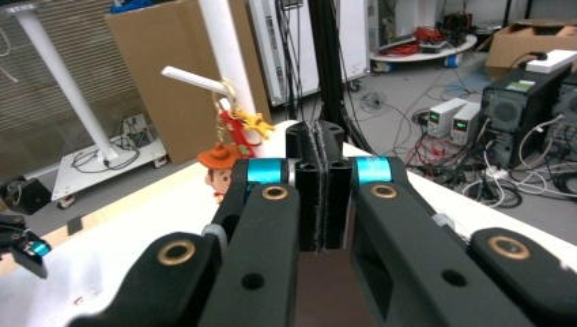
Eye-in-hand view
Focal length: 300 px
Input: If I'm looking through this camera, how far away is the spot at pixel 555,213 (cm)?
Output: 103.8 centimeters
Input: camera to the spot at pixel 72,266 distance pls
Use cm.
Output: 37.3 centimeters
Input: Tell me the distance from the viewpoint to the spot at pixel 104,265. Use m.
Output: 0.363 meters
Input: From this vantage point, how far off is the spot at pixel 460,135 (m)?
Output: 1.475 meters
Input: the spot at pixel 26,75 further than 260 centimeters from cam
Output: no
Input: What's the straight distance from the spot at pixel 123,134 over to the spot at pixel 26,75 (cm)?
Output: 59.3 centimeters
